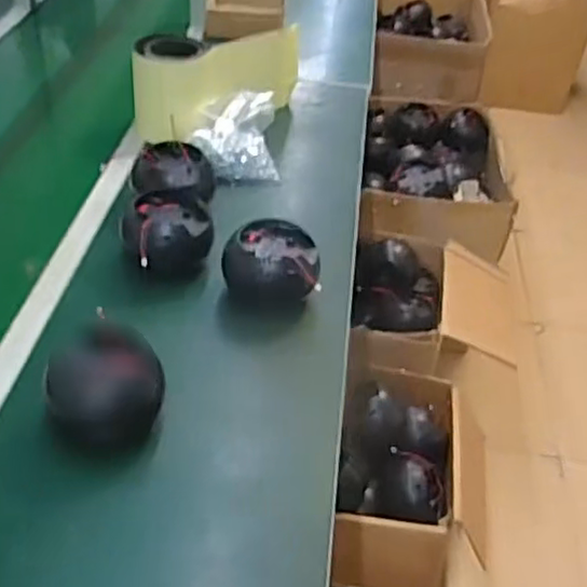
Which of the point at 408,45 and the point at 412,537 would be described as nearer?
the point at 412,537

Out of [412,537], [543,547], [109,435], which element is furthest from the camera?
[543,547]

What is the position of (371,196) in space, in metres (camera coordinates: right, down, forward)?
(0.184, -0.228, 1.763)

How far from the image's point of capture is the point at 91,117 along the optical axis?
2040 mm

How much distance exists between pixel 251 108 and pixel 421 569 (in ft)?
2.770

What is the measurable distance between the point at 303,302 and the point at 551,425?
1289 millimetres

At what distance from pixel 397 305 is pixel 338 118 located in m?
0.415

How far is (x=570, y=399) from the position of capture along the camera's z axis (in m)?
2.047

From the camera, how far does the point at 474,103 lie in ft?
6.869

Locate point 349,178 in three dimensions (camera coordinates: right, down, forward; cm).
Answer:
(9.4, -19.6, 127.3)

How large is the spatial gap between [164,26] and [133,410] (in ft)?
6.184

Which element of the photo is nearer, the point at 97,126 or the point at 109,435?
the point at 109,435

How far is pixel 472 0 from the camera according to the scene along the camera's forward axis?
2.418 m

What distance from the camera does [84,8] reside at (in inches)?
85.68

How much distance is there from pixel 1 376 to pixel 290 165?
65.8cm

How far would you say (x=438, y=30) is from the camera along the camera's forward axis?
8.007 feet

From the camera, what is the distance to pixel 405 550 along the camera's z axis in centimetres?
124.0

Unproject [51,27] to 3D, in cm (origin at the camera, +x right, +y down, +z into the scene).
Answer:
(-64.0, -69.8, 191.6)

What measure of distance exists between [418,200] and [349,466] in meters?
0.711

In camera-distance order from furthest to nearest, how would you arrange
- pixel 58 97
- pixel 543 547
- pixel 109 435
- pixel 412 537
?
pixel 58 97 → pixel 543 547 → pixel 412 537 → pixel 109 435

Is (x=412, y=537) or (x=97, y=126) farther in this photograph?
(x=97, y=126)

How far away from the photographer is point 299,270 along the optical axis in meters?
0.956

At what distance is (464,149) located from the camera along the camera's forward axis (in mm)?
2013
